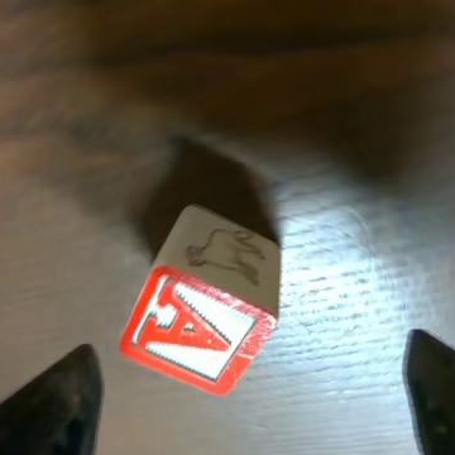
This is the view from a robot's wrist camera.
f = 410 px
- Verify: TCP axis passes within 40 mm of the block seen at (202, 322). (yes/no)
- Yes.
